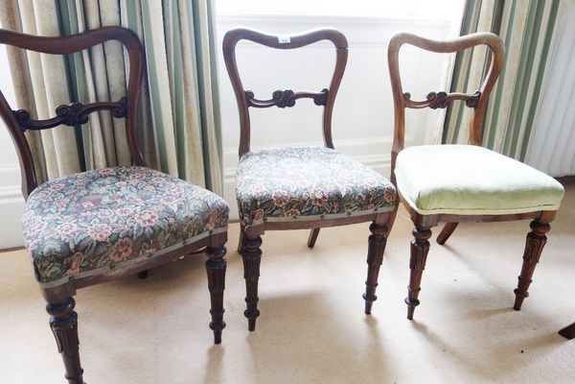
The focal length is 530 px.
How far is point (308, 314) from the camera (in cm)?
159.9
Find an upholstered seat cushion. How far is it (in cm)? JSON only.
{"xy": [113, 221], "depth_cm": 120.2}
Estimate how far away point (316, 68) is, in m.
2.07
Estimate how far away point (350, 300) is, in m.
1.67
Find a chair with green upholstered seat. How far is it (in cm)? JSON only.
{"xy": [465, 171], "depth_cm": 147.5}
